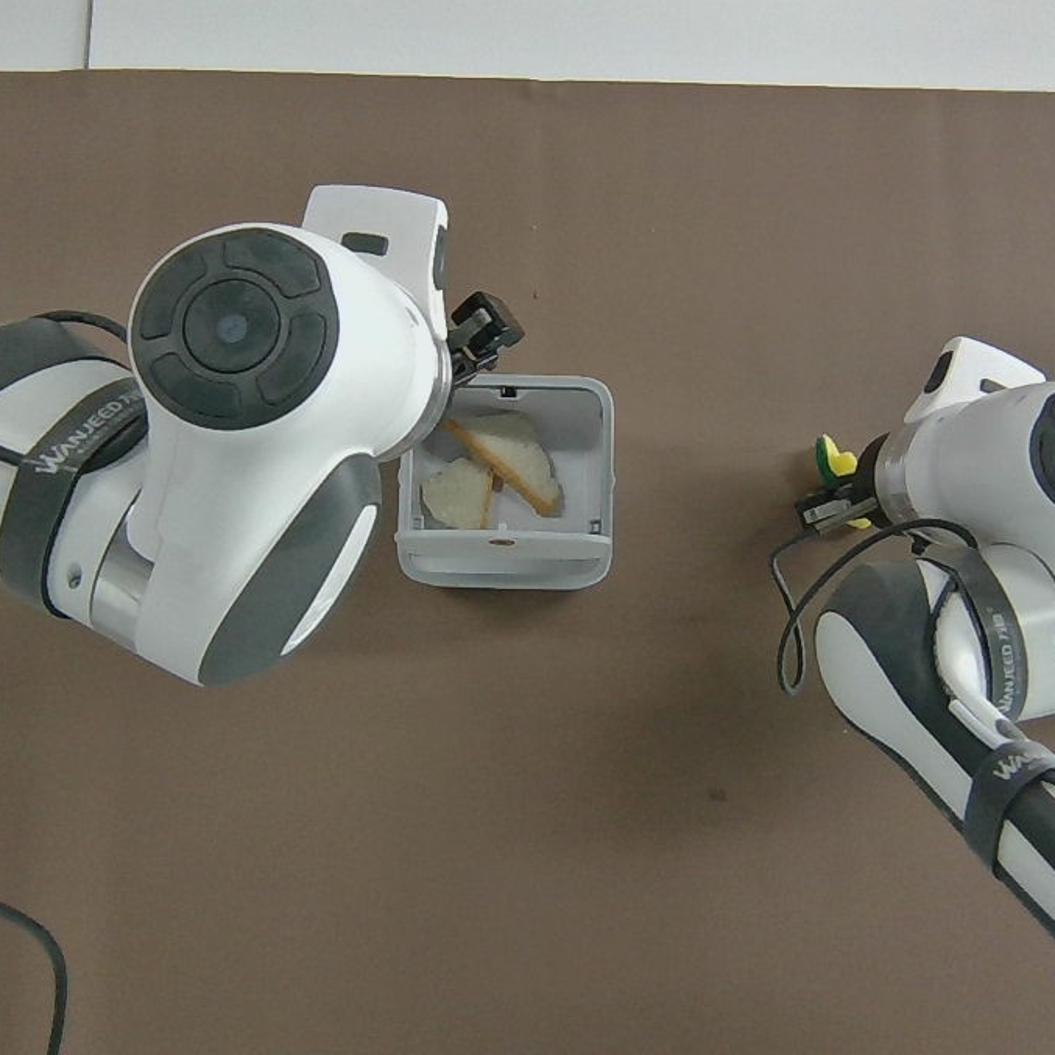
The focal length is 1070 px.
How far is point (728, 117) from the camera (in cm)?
93.0
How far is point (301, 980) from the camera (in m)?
0.824
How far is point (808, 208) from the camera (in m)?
0.922
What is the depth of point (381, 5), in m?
0.939
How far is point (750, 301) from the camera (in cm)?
90.1
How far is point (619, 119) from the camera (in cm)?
92.9
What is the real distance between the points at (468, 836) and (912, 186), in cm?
66.2
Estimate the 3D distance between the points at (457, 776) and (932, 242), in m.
0.602
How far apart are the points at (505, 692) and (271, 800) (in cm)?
20.3
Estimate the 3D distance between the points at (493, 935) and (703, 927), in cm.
16.4
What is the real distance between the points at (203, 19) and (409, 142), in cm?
21.3
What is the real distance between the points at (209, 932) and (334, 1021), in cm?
11.8
